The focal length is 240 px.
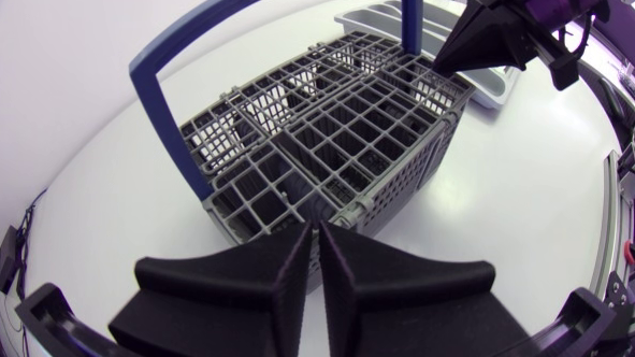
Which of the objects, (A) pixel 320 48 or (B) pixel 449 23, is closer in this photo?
(A) pixel 320 48

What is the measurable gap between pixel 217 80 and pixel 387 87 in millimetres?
375

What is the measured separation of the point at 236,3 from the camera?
7.8 centimetres

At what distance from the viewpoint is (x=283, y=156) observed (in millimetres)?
148

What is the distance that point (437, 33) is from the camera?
0.445 metres

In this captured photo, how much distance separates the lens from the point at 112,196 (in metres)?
0.298

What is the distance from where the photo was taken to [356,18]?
438 millimetres

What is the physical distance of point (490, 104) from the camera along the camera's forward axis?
284 millimetres

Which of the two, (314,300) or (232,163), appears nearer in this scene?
(232,163)

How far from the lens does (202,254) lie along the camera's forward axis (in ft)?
0.786

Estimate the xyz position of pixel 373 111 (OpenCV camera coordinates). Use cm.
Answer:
(4.1, -4.8, 16.8)

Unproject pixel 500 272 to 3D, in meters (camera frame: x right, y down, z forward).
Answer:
(0.190, 0.102, 0.188)

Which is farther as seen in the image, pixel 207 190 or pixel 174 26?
pixel 207 190

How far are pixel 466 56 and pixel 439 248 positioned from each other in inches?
7.06

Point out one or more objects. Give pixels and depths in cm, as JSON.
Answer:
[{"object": "cutlery basket", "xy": [326, 127], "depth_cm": 16.7}]

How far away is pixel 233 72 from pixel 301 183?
396mm

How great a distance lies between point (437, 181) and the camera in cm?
25.7

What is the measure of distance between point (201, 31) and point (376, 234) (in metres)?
0.220
